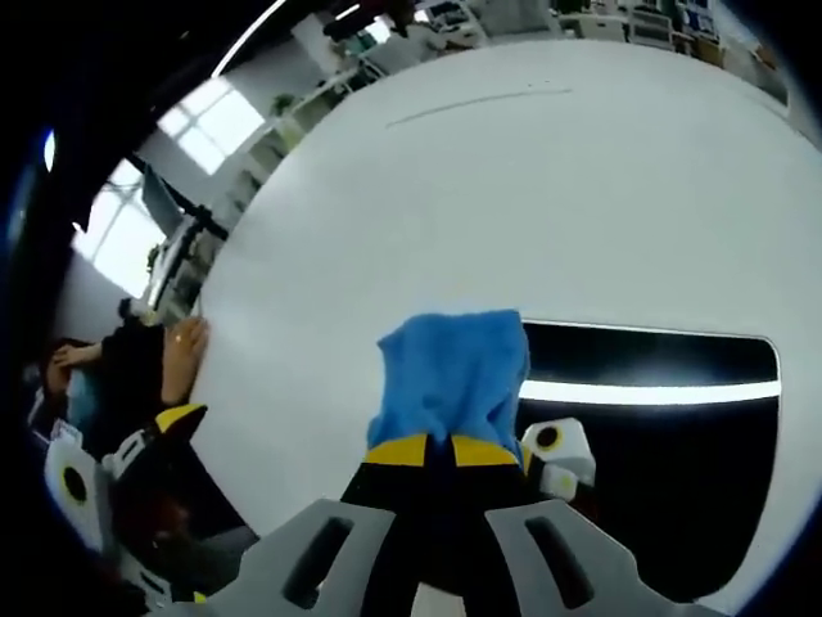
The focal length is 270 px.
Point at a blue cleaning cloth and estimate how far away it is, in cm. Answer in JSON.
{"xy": [455, 366], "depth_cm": 11.3}
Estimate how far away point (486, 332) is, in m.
0.12
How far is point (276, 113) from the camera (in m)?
2.66
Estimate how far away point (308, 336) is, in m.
0.23
